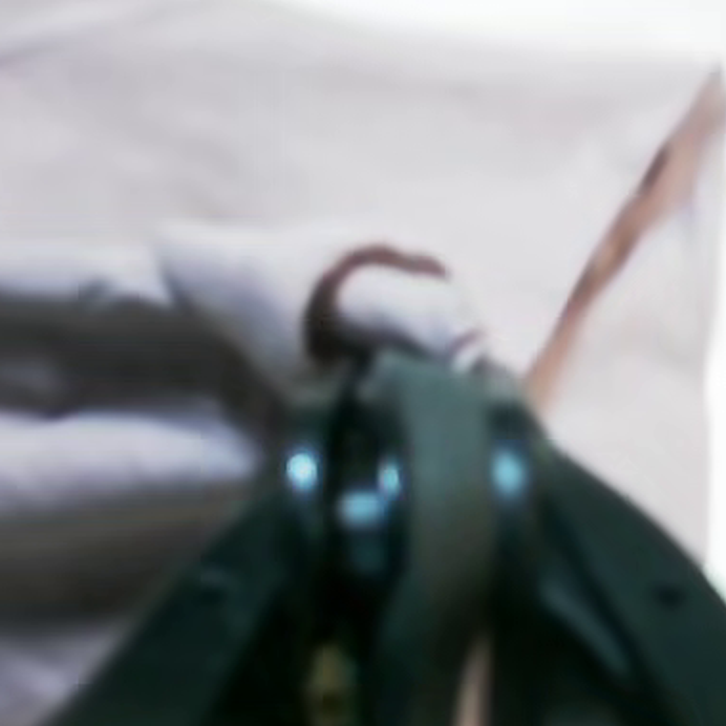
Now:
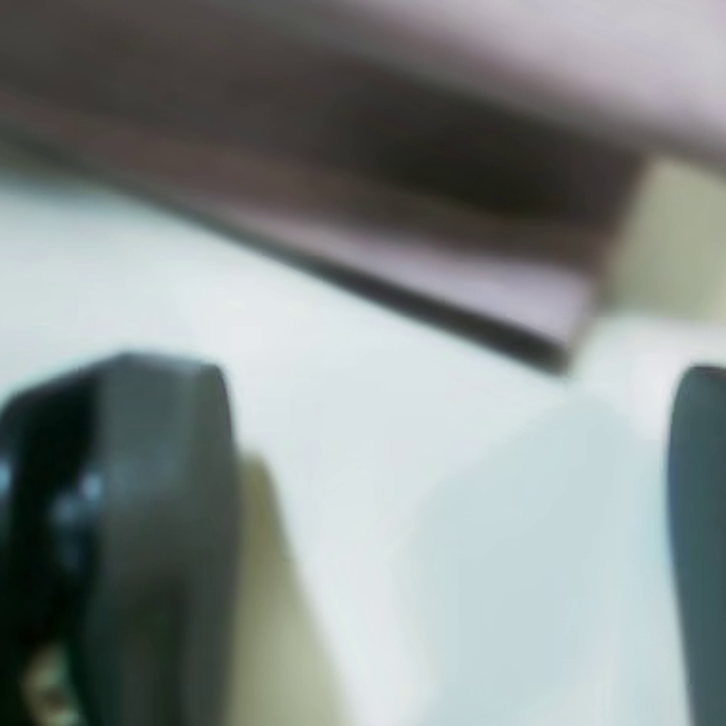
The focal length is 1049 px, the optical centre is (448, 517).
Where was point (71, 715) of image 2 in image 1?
on the gripper
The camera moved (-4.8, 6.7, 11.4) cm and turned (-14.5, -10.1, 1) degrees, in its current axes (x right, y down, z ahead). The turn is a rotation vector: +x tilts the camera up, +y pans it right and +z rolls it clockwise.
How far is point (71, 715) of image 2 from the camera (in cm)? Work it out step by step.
Same point in image 1: it moves with the camera, so can't triangulate
Depth ~ 8.6 cm
